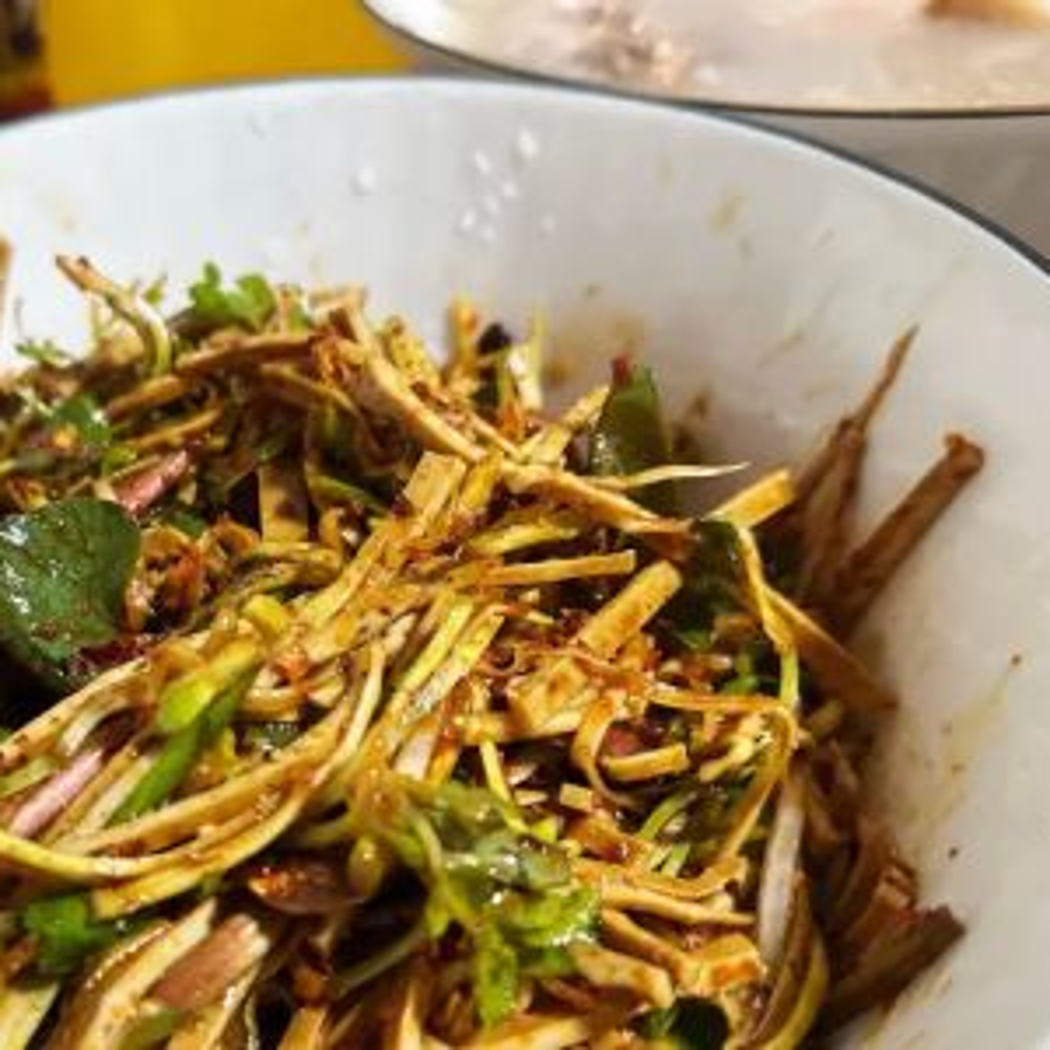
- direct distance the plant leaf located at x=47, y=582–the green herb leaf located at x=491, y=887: 6.6 centimeters
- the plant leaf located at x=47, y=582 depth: 27.8 centimeters
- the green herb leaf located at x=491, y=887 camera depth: 24.5 centimeters
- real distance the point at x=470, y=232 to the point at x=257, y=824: 11.6 centimeters
